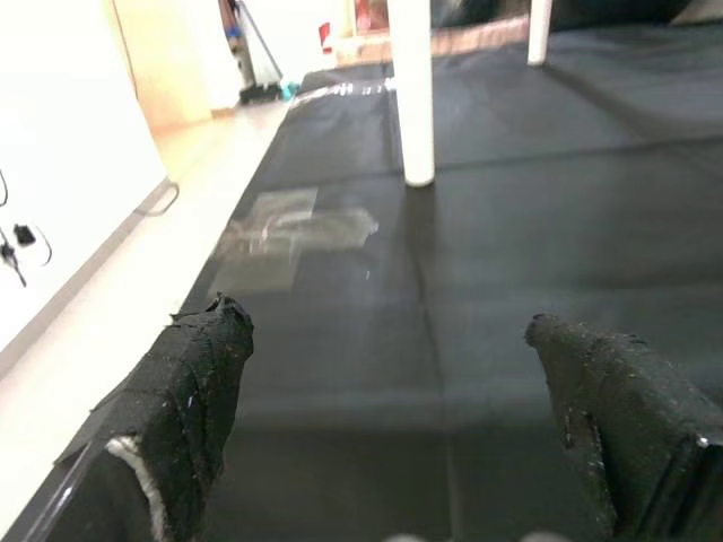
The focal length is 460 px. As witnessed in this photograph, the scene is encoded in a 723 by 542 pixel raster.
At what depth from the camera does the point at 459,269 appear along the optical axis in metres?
0.278

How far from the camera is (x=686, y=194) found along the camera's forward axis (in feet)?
1.042

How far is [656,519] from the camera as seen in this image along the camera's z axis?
6.4 cm

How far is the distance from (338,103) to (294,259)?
399 millimetres

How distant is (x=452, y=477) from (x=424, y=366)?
0.056 m

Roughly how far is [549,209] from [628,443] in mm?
281

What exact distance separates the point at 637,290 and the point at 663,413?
0.206 meters

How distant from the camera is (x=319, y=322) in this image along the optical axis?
255mm

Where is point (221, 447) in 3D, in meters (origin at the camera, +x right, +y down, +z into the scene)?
(-0.026, 0.031, 0.081)

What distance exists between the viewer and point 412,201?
14.25 inches

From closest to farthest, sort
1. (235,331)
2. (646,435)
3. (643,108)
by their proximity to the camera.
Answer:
(646,435) → (235,331) → (643,108)

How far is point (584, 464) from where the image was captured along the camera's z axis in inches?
3.10

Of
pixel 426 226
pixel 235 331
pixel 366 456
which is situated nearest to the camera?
pixel 235 331

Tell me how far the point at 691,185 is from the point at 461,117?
25.4cm

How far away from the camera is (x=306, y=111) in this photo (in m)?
0.624

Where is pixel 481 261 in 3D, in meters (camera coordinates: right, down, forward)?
(0.072, -0.008, 0.281)

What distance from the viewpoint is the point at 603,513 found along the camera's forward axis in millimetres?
73

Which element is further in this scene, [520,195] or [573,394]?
[520,195]

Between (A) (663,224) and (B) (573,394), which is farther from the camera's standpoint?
(A) (663,224)

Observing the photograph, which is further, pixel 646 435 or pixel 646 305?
pixel 646 305

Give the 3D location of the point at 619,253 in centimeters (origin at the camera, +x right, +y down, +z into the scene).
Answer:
(15.1, -1.3, 27.0)

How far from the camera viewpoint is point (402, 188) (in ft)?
1.259

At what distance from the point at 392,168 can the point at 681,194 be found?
0.742ft
